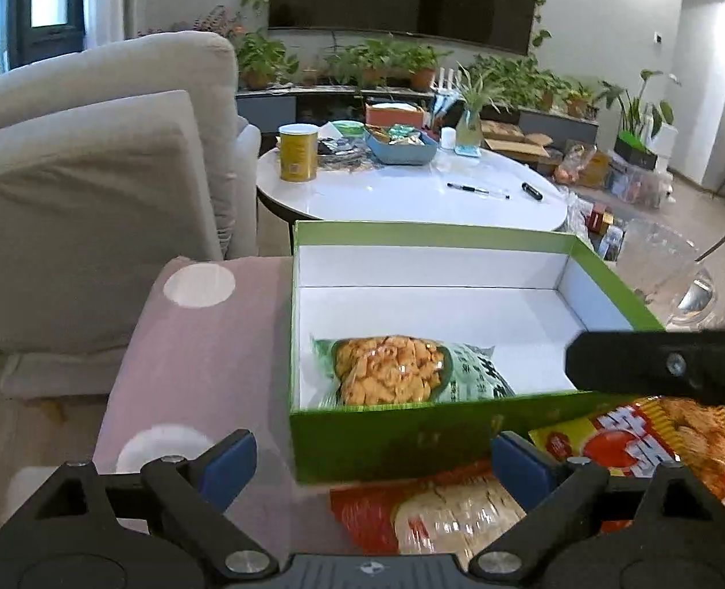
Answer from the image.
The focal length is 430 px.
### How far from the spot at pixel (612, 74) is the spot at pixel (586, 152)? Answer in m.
Approximately 0.853 m.

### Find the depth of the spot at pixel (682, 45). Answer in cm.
I'd estimate 260.0 cm.

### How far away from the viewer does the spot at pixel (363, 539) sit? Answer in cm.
It's 19.9 cm away.

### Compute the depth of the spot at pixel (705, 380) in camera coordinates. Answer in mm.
Maybe 77 mm.

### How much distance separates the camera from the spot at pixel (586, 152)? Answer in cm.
I'd estimate 240.8 cm.

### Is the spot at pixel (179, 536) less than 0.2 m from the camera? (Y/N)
Y

